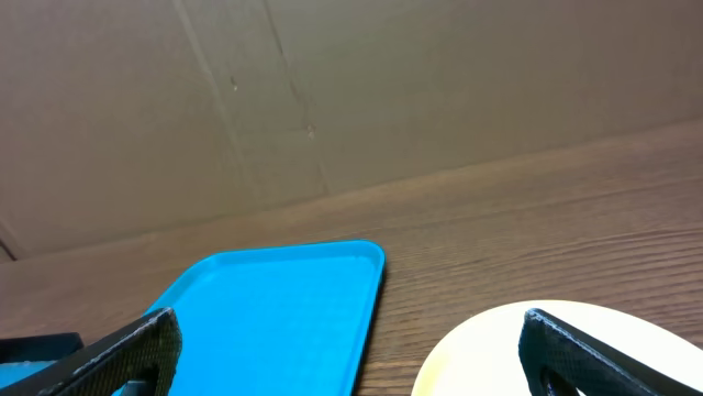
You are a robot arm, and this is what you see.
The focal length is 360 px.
Q1. Must the jaws be moved left so they line up with the tray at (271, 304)?
A1. Yes

Q2. Need depth of the tray from the camera. (Unit: centimetres) Round it. Leave out the unit.
A2. 41

